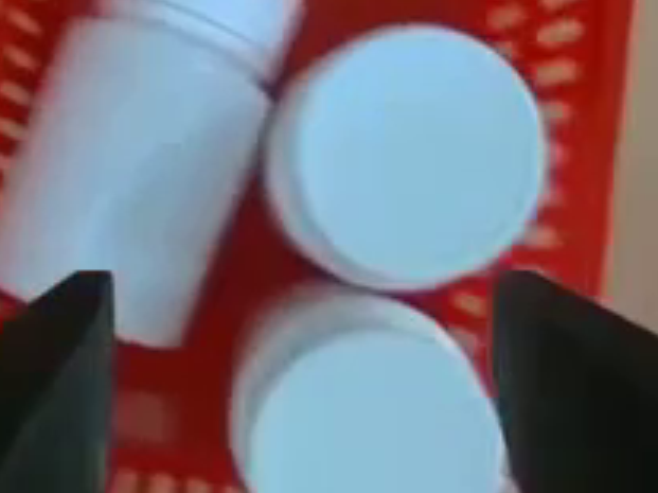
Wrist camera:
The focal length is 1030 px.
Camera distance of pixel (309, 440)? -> Depth: 146 millimetres.
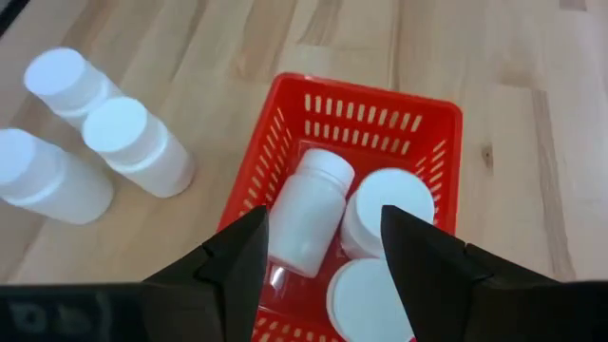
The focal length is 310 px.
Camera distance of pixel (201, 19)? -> Depth: 297 millimetres.
